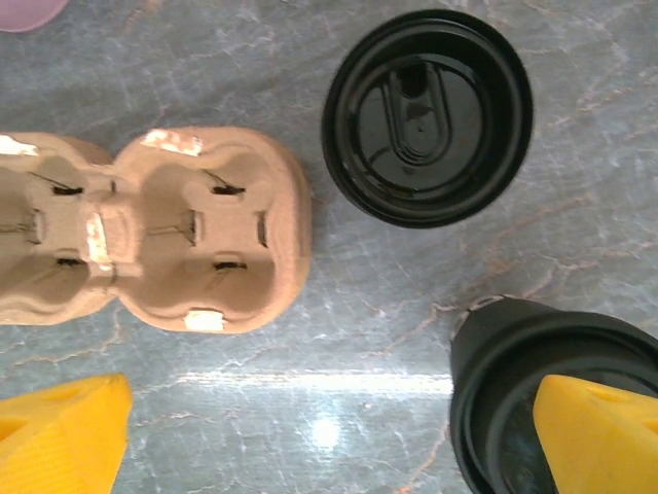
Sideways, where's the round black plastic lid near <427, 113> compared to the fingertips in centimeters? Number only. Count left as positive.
-4.3

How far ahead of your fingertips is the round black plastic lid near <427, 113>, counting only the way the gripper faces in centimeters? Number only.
12.4

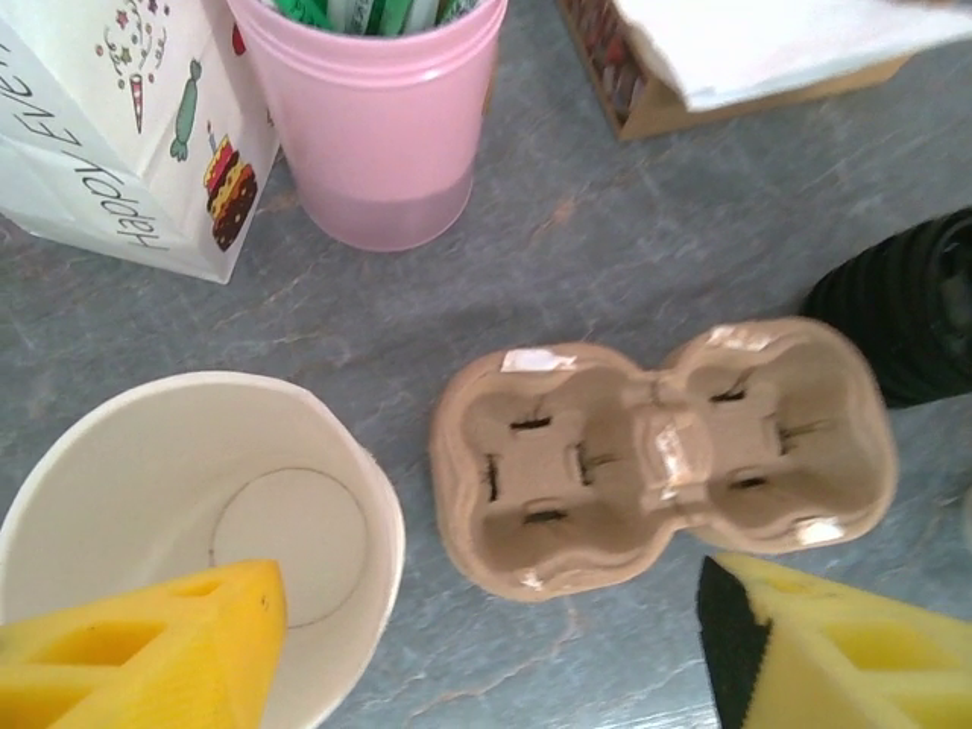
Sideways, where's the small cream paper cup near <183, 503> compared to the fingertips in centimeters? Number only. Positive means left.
10.7

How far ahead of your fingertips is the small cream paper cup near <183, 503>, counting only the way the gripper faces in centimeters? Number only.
9.6

